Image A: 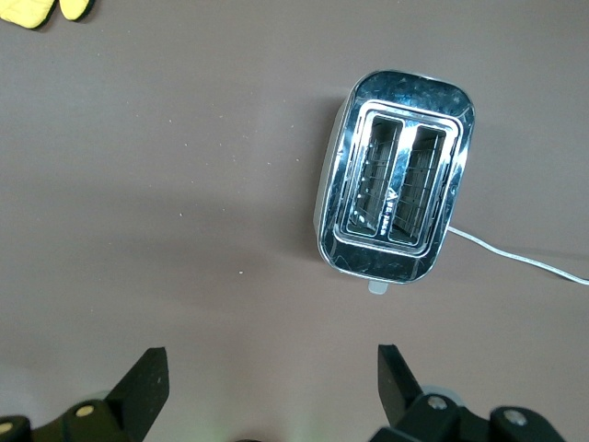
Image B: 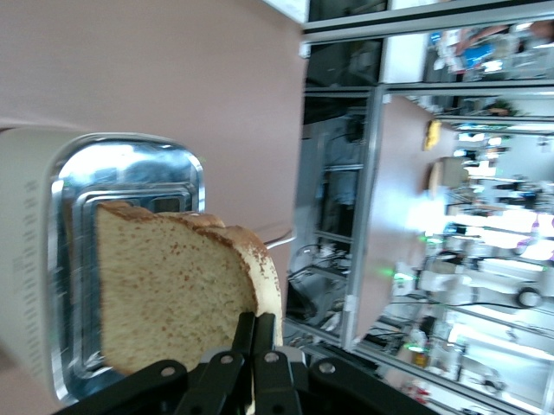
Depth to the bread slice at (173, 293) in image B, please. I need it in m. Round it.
The photo places the bread slice at (173, 293) in image B at a depth of 0.18m.
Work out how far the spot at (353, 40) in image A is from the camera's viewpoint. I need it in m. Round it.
The spot at (353, 40) in image A lies at roughly 0.56m from the camera.
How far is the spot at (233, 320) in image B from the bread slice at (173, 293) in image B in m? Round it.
The vector from the spot at (233, 320) in image B to the bread slice at (173, 293) in image B has a length of 0.04m.
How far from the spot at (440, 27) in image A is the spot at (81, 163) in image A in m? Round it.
The spot at (81, 163) in image A and the spot at (440, 27) in image A are 0.62m apart.
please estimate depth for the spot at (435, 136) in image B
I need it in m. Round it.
From the lens, the spot at (435, 136) in image B is about 2.16m away.
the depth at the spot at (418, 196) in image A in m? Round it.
The spot at (418, 196) in image A appears at a camera distance of 0.47m.
